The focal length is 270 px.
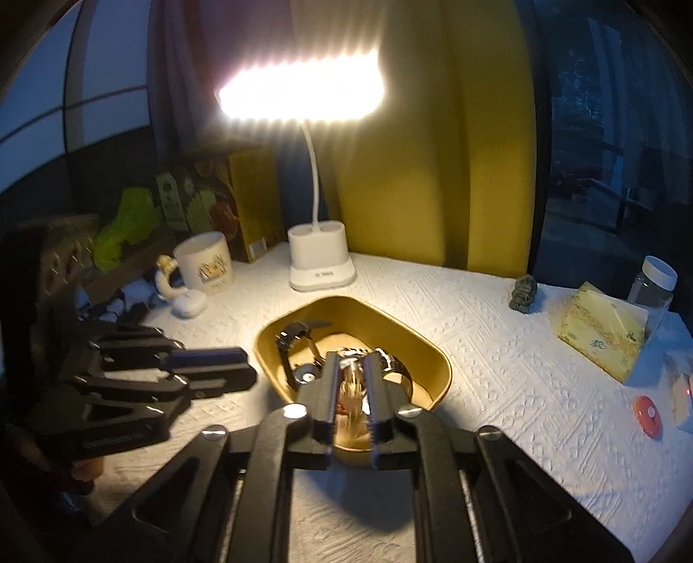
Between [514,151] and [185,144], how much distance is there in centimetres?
73.5

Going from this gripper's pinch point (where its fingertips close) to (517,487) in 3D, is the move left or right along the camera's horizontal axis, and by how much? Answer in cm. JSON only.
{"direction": "right", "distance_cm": 4.3}

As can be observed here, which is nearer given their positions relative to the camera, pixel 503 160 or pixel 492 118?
pixel 492 118

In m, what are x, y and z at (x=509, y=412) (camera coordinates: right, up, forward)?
(0.144, -0.112, 0.192)

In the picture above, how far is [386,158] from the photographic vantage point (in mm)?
368

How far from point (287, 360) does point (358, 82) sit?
257mm

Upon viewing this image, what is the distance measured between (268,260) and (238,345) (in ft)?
0.78

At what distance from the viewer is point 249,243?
0.48 meters

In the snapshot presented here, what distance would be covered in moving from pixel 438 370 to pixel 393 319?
0.208ft

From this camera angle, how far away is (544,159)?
31.6 centimetres

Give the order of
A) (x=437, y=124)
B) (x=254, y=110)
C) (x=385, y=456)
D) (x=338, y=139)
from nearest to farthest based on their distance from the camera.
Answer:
(x=385, y=456)
(x=254, y=110)
(x=437, y=124)
(x=338, y=139)

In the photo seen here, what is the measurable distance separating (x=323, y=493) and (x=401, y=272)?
341 mm

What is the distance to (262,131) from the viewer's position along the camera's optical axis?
45.9 cm

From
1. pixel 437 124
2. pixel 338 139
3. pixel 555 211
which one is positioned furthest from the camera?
pixel 555 211

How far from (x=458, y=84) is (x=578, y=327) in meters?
0.34

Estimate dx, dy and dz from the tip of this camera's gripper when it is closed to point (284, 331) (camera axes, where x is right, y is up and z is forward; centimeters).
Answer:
(-5.6, 0.2, 8.1)

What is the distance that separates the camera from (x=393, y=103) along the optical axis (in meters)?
0.31

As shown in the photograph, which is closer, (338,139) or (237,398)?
(237,398)

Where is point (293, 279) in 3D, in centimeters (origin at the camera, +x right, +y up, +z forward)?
(-8.9, 1.5, 40.6)

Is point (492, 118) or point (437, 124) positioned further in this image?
point (437, 124)

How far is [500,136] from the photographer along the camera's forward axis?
26.1cm

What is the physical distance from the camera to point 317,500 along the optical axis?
15.1 centimetres

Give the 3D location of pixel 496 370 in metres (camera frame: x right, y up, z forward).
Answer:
(0.151, -0.084, 0.236)

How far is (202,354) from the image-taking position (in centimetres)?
14.0

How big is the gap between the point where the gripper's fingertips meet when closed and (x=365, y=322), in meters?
0.14

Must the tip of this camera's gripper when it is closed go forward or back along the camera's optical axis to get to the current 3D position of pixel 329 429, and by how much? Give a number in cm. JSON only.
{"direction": "back", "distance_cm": 5.4}

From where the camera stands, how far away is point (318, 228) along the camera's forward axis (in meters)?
0.42
